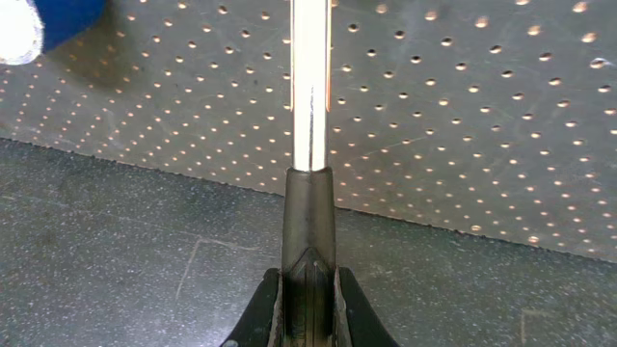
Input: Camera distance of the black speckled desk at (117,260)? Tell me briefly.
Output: About 30.0 centimetres.
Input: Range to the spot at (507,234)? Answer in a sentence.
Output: It's roughly 29.0 centimetres from the lens.
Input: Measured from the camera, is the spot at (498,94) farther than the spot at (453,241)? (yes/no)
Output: No
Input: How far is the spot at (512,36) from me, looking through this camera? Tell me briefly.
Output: Somewhere near 16.0 centimetres.
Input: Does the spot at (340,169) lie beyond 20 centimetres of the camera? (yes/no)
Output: Yes
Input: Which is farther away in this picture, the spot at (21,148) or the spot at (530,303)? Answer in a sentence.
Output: The spot at (21,148) is further away.
